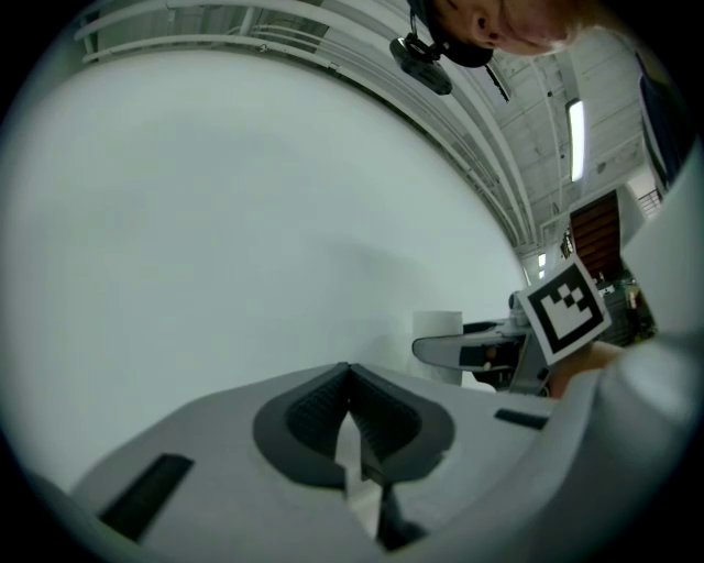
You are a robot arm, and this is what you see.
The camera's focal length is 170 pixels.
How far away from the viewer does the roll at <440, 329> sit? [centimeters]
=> around 18.2 centimeters
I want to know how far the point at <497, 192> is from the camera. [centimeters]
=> around 146.5 centimeters
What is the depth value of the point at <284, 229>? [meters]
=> around 0.195 meters
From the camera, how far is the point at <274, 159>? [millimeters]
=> around 214 millimeters
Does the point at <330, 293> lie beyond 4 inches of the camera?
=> yes
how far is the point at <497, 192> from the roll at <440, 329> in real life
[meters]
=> around 2.355 meters
